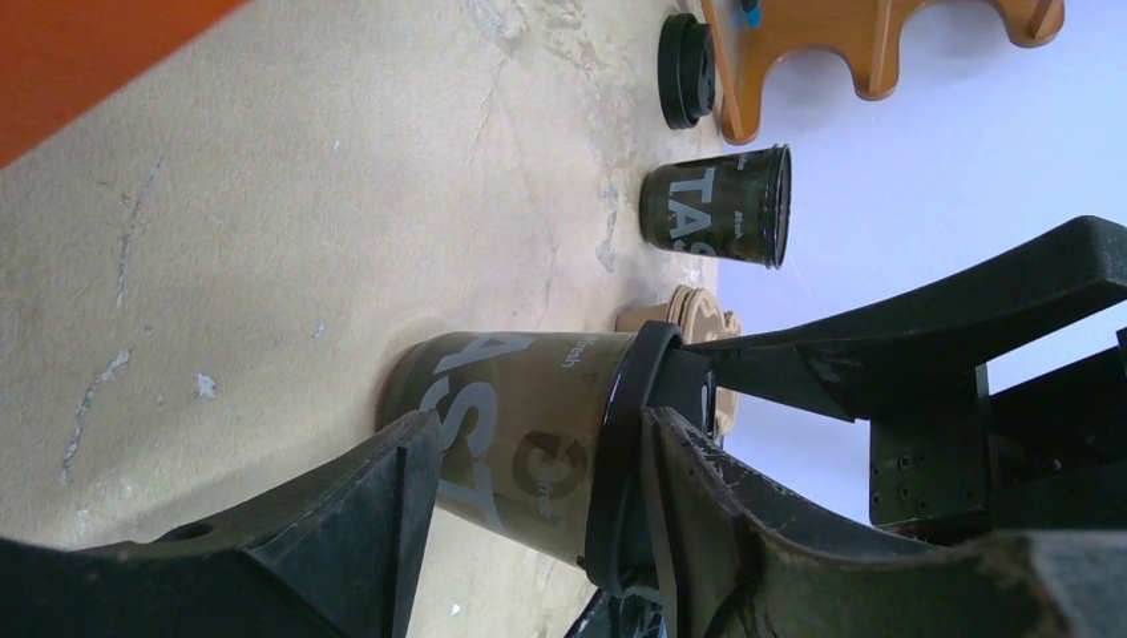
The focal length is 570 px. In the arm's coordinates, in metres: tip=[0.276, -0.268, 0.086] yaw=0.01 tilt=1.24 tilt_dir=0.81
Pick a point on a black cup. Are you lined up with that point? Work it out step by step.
Black cup: at (714, 212)
Where the gripper would land if lowered straight down: (325, 392)
Offset right in the picture ≈ 0.274 m
Offset up in the picture ≈ 0.083 m
Picture right, in the arm's axes = (cos(yaw), sin(yaw)) = (cos(0.01), sin(0.01)) = (1.000, 0.010)
Picture up, in the arm's axes = (-sin(yaw), cos(yaw)) = (-0.010, 1.000)
Move = offset right × picture right + offset up × picture up = 0.274 × (1.000, 0.010) + 0.083 × (-0.010, 1.000) = (0.273, 0.086) m
New position = tip + move = (0.276, -0.268) + (0.273, 0.086) = (0.549, -0.182) m
Length of the move = √(0.273² + 0.086²) = 0.286 m
Lined up (within 0.02 m)? 0.286 ≥ 0.02, so no
